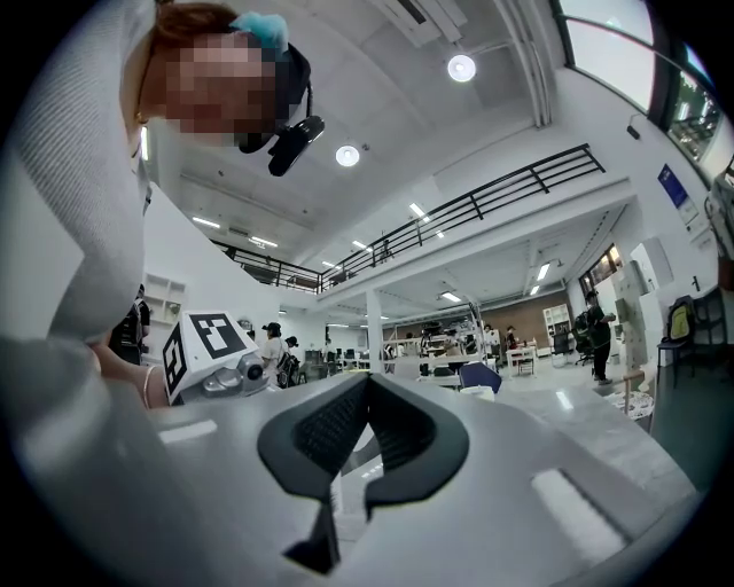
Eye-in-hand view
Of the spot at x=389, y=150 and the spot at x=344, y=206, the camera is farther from the spot at x=344, y=206.
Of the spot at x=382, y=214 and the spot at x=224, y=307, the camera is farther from the spot at x=382, y=214.
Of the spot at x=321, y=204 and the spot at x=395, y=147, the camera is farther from the spot at x=321, y=204.
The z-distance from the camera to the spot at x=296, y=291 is 5.30 metres.
